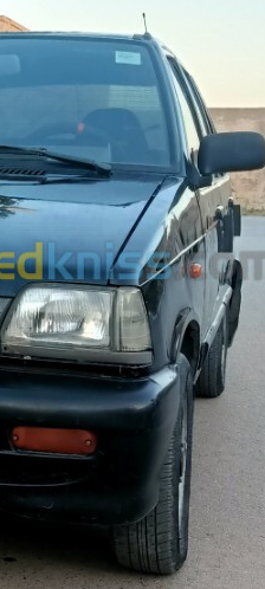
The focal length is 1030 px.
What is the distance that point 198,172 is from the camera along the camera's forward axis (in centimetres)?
376

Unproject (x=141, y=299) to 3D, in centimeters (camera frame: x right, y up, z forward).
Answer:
(2, -1, 263)

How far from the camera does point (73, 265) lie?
2.60 meters

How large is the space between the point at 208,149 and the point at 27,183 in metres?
0.77

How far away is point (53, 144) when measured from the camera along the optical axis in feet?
11.9

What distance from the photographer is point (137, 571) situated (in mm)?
3105

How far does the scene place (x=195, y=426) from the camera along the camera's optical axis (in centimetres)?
488

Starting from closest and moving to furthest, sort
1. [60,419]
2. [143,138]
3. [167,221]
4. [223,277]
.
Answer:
[60,419] < [167,221] < [143,138] < [223,277]

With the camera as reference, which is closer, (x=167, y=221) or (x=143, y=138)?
(x=167, y=221)

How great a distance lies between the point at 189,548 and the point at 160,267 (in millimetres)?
1099

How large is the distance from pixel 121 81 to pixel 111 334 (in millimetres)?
1537

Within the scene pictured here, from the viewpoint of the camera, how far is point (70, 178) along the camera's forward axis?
10.8ft

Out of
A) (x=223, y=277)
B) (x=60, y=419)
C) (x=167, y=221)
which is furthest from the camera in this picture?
(x=223, y=277)

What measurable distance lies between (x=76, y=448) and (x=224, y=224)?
8.80 feet

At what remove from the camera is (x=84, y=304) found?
102 inches

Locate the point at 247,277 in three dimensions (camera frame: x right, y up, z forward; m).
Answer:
(1.33, 0.20, 11.87)

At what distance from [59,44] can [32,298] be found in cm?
172

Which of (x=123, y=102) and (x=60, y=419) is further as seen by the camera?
(x=123, y=102)

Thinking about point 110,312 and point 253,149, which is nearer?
point 110,312

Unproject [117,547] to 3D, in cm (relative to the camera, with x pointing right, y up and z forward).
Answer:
(-4, -73, 300)

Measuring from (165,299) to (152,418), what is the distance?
37cm

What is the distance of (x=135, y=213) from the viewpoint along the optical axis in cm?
293

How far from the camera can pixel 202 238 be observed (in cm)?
383
